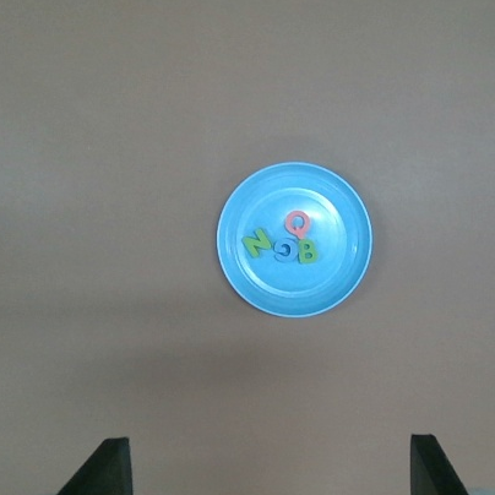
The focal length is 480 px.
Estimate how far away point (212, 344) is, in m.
0.641
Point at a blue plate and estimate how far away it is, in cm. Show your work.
Pixel: (330, 289)
Edge pixels: (221, 264), (367, 215)
Size in the image = √((367 - 221)² + (264 - 215)²) = 154 px
Actual size ≈ 19.7 cm
Depth = focal length · actual size / size in the image = 480 · 19.7 / 154 = 61.4 cm
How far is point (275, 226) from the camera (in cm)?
61.8
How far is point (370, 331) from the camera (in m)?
0.638
